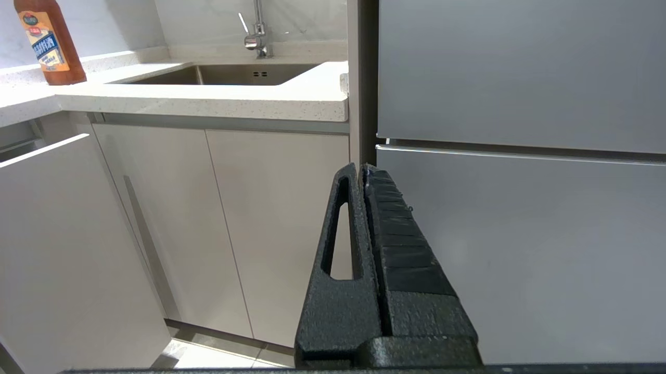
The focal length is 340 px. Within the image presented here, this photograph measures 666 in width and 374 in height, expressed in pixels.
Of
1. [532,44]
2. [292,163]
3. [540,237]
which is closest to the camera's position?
[532,44]

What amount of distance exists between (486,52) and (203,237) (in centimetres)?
74.7

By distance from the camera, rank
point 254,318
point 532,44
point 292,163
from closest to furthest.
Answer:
point 532,44
point 292,163
point 254,318

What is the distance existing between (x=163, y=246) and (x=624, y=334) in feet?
3.392

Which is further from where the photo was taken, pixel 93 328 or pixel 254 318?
pixel 254 318

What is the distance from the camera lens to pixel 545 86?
43.6cm

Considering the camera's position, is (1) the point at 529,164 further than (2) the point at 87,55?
No

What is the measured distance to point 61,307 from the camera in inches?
26.93

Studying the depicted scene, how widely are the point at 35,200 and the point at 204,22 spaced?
0.806 metres

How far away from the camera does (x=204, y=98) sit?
64.4 centimetres

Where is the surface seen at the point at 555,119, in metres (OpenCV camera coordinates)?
(0.304, -0.093, 0.450)

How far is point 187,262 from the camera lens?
3.016 feet

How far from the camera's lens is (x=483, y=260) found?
571 millimetres

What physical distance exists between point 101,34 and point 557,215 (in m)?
1.259

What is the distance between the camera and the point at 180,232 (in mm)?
870

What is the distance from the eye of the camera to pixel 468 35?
0.436m

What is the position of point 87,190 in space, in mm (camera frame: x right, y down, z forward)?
(-532, 8, 712)

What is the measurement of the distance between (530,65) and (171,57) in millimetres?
1210

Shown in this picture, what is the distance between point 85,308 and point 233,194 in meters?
0.417

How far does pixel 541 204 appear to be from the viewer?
0.498 meters

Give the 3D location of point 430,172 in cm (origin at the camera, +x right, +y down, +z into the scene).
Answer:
(15.4, -2.3, 53.0)

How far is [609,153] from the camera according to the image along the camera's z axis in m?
0.458
